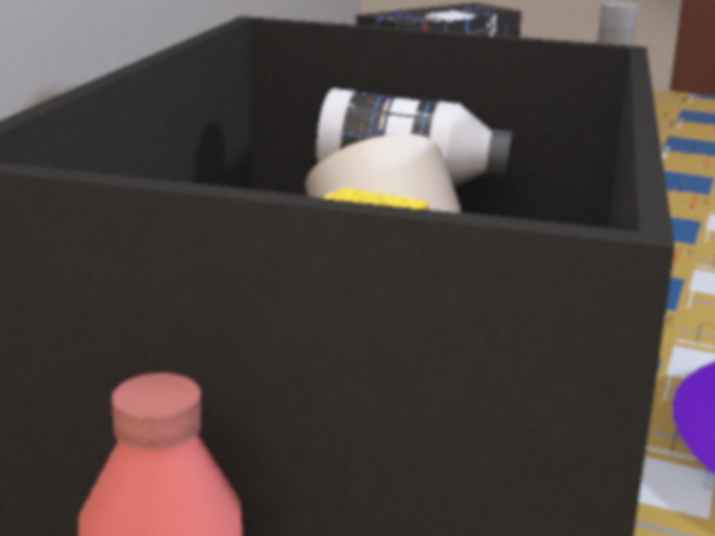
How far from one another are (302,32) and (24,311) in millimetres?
392

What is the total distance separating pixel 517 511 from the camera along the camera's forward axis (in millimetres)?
411

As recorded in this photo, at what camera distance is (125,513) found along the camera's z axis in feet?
1.190

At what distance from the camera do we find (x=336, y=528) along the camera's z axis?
0.434 metres

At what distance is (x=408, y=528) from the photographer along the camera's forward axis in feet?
1.397

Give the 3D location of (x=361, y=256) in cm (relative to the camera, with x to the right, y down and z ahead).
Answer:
(0.2, -0.4, 38.6)

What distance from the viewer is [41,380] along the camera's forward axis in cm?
44.2

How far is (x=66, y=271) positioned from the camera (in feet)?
1.373

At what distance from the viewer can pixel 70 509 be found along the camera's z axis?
1.521 feet

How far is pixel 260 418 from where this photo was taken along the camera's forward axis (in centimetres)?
42.3

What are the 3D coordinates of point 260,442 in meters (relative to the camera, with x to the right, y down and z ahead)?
(-0.039, 0.070, 0.427)

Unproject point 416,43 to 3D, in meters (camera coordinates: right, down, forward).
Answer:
(0.043, -0.163, 0.741)

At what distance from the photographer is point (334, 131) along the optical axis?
0.666m

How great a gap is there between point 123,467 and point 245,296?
0.079 m
